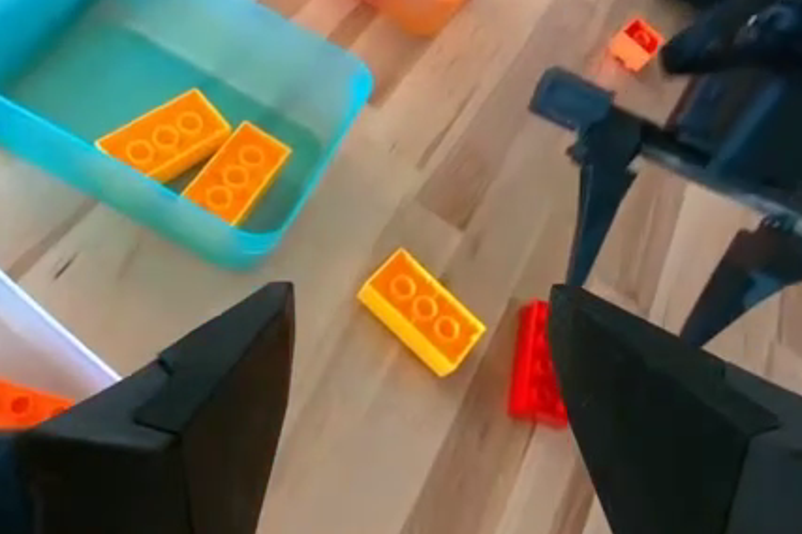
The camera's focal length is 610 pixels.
> How far back from the lens is the teal bin at (53, 53)?
(A) 130.0 centimetres
(B) 35.5 centimetres
(C) 67.9 centimetres
(D) 18.5 centimetres
B
> My fingers vs the teal bin at (53, 53): how far apart, left to right?
(A) 20.0 centimetres left
(B) 20.0 centimetres right
A
> Along the gripper frame's vertical axis, how far is the teal bin at (53, 53) from where the gripper points?
2.0 centimetres up
